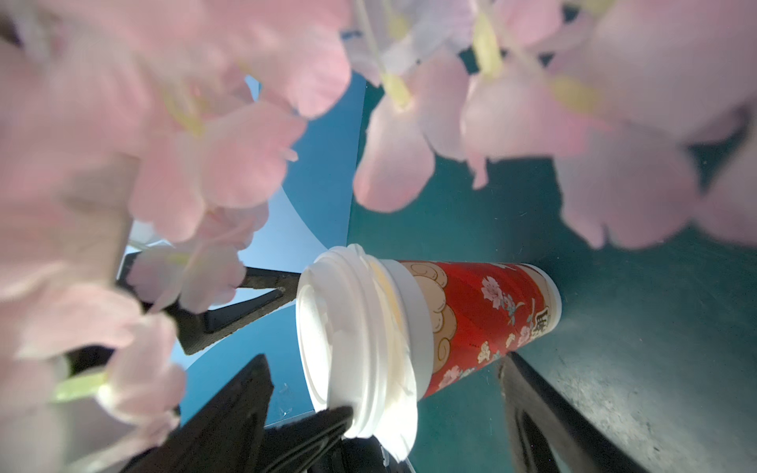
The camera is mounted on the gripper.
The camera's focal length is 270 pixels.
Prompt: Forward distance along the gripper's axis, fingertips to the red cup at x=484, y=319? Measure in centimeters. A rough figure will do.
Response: 6

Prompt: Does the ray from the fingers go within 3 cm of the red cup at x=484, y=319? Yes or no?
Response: no

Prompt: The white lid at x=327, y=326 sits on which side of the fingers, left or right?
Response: left

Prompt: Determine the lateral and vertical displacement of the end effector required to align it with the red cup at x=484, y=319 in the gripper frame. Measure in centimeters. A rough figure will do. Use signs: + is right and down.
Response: (6, 3)

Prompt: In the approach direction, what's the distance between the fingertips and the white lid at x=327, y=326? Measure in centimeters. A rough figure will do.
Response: 3

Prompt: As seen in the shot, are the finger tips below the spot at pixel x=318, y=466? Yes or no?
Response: no

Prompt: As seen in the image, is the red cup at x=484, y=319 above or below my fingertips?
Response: above

